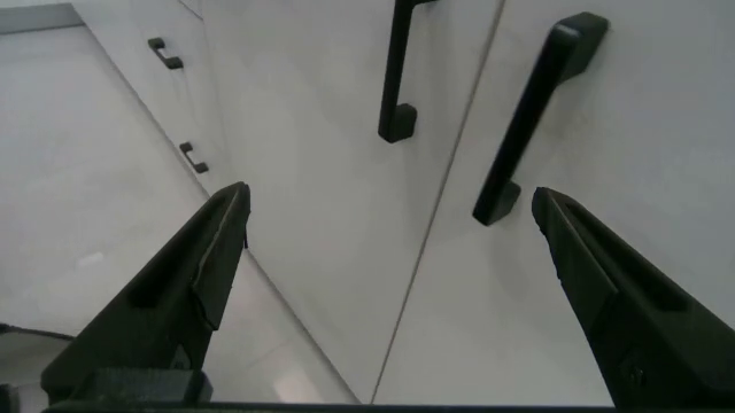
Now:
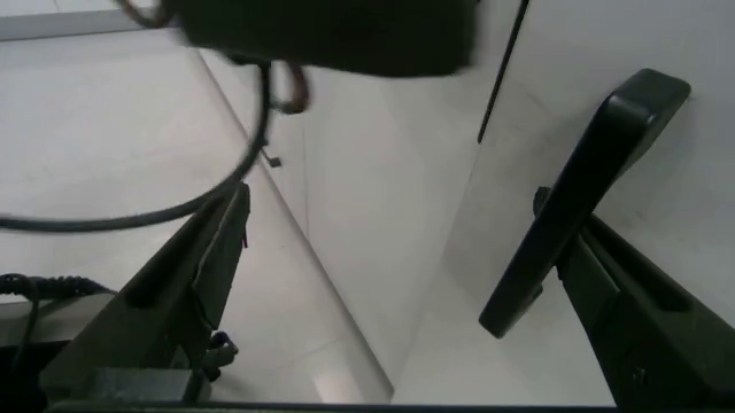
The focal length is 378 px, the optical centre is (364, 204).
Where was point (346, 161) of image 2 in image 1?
[262, 160]
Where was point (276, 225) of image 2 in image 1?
hidden
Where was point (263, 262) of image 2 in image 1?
hidden
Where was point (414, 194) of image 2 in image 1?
[328, 184]
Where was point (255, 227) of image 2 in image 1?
hidden
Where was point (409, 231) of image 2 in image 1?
[332, 221]
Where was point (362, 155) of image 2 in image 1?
[275, 152]
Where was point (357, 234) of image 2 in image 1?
[287, 232]
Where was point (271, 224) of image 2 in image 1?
hidden
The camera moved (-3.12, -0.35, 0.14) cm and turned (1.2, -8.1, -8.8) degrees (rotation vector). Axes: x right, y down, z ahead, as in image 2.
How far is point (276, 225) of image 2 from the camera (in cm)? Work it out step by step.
Match in image 1: hidden, so can't triangulate
Estimated depth ≈ 98.5 cm
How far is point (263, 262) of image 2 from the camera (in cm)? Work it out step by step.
Match in image 1: hidden, so can't triangulate
Estimated depth ≈ 90.1 cm
